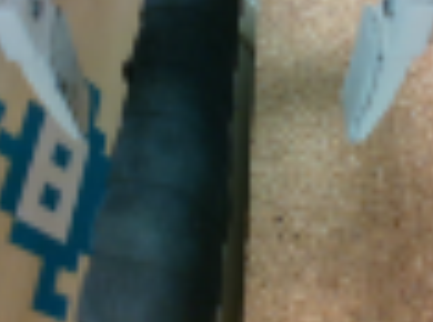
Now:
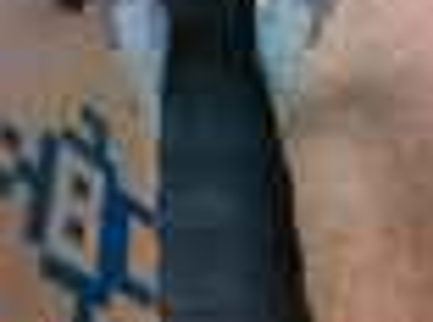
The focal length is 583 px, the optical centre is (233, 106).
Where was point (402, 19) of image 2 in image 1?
out of view
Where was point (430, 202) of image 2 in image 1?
out of view
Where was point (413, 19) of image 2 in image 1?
out of view
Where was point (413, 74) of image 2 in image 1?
out of view
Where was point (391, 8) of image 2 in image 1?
out of view
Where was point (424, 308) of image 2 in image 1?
out of view
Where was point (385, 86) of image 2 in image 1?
out of view
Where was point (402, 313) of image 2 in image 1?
out of view
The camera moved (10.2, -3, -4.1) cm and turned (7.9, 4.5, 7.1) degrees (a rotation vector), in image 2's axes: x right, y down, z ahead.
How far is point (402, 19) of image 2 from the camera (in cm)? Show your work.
Match in image 1: out of view, so can't triangulate
Estimated depth ≈ 32.8 cm
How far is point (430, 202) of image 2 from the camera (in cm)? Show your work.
Match in image 1: out of view, so can't triangulate
Estimated depth ≈ 26.1 cm
